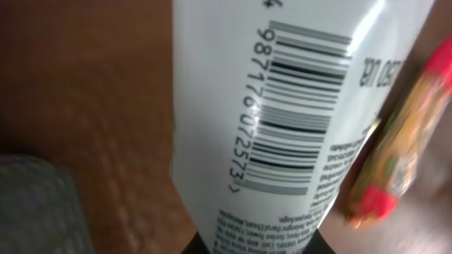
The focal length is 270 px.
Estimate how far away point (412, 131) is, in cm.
39.6
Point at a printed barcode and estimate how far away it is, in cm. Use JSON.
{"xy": [311, 59], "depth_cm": 5.4}
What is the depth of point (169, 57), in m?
0.409
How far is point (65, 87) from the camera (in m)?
0.385
